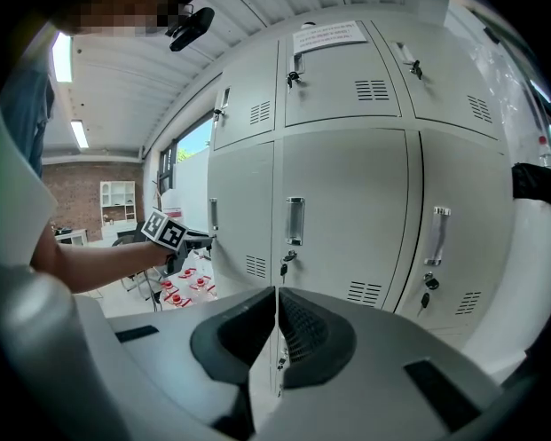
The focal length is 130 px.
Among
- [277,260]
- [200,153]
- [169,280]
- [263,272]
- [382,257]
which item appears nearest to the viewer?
[382,257]

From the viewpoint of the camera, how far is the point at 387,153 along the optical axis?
0.196m

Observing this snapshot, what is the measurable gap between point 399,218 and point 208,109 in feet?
8.349

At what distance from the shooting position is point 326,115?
9.57 inches

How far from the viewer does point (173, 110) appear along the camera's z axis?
1578 millimetres

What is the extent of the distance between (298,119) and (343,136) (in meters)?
0.119

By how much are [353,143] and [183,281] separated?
5.437ft

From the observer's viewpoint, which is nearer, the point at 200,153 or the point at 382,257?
the point at 382,257

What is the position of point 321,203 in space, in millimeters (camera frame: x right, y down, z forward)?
(98, -36, 274)

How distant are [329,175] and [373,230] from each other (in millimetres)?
142

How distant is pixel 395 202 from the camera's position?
0.201 meters

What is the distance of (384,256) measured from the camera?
8.56 inches

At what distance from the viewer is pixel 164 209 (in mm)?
1235

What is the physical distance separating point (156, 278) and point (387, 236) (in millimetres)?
3023

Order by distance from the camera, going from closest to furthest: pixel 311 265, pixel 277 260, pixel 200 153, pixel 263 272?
pixel 311 265
pixel 277 260
pixel 263 272
pixel 200 153

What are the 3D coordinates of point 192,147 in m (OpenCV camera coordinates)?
(-1.563, -1.363, 2.092)

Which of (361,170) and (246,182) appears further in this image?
(246,182)

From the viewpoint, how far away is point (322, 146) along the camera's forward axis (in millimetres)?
259

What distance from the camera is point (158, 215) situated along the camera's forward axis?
257 mm

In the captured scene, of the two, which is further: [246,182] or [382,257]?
[246,182]

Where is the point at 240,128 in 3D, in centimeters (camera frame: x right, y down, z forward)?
(-11.0, -29.4, 37.0)

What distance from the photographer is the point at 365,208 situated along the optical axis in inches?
9.10

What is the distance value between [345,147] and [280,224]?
22.7cm
